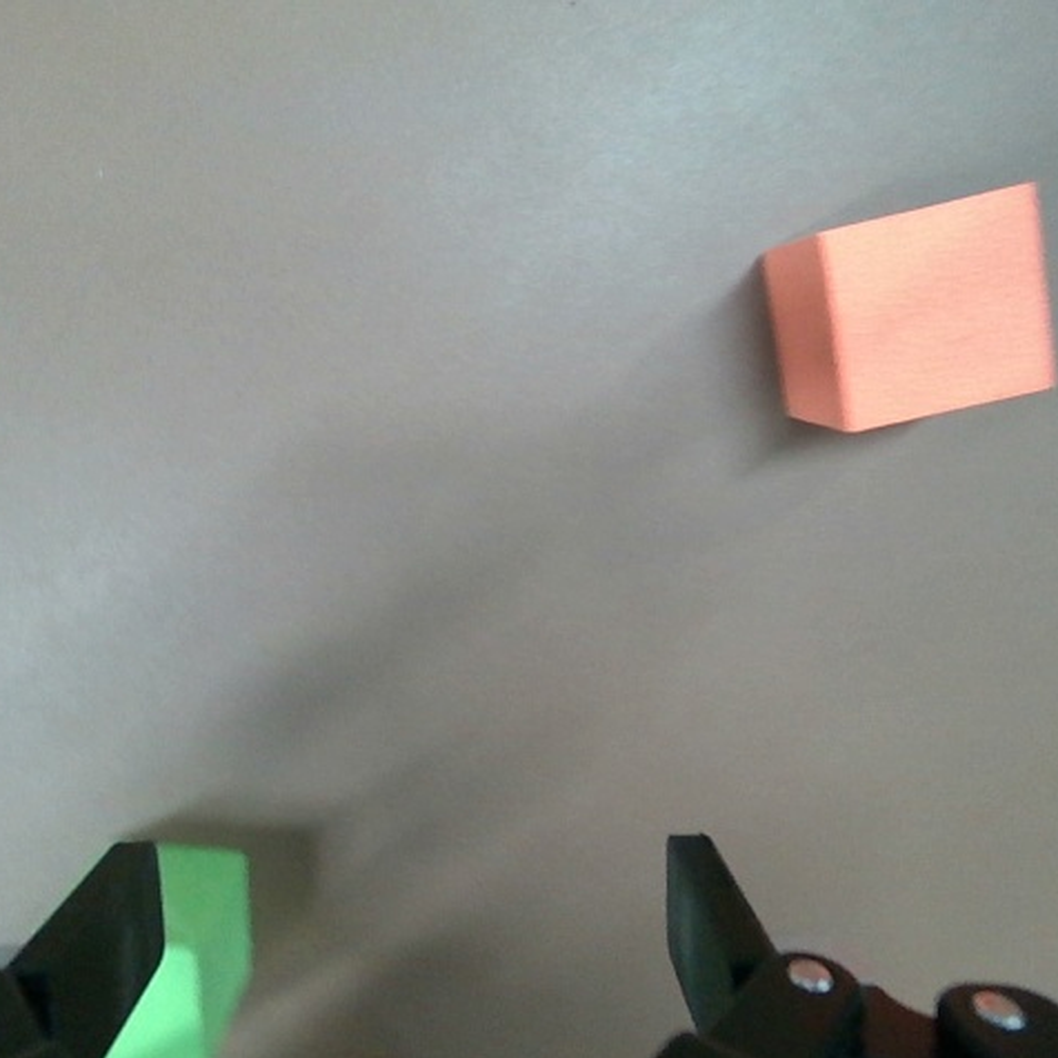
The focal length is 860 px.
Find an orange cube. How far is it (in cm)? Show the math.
Location: (910, 316)
Edge pixels: (892, 215), (936, 413)
Size in pixels = √((936 - 892)² + (413 - 215)²) = 203 px
Physical size ≈ 5.7 cm
Distance = focal length · physical size / size in pixels = 860 · 5.7 / 203 = 24.1 cm
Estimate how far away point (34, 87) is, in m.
0.296
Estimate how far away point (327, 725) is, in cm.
34.9
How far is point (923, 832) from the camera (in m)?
0.348
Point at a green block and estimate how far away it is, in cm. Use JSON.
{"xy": [174, 1027], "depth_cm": 31.8}
